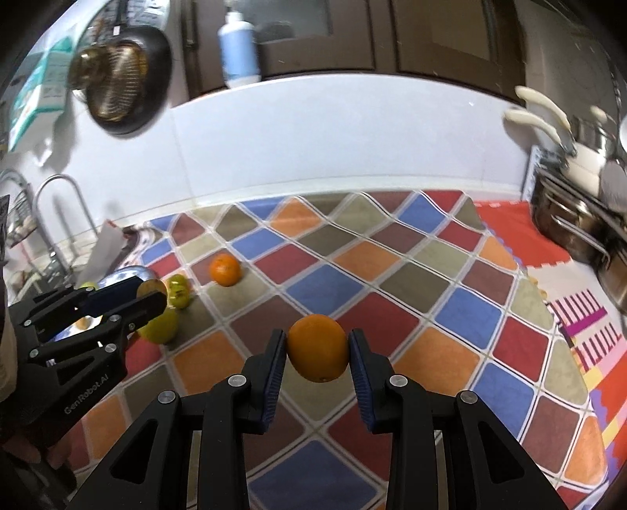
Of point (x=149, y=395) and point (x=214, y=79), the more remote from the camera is point (x=214, y=79).
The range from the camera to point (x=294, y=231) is 38.9 cm.
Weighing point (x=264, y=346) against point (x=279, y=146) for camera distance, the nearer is point (x=264, y=346).
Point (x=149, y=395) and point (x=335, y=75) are 49.2 cm apart.
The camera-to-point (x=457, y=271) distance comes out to 28.1 cm.
